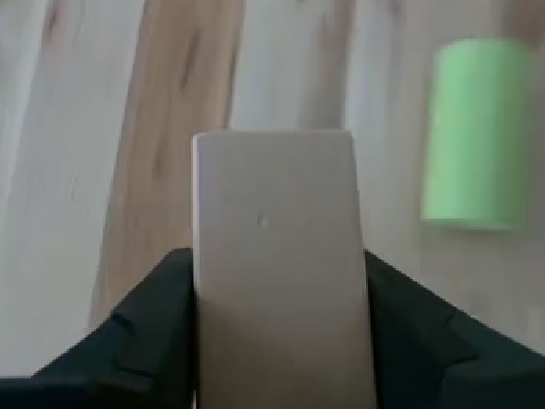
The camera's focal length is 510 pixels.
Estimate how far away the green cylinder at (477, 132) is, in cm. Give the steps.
Real span ≈ 3.2 cm
Opposite edges: (428, 129), (528, 137)
Apparent span = √((528 - 428)² + (137 - 129)²) = 100 px
Depth = focal length × real span / apparent span = 510 × 3.2 / 100 = 16.3 cm
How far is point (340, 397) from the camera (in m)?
0.082
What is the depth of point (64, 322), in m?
0.199
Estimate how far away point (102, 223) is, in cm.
20.3
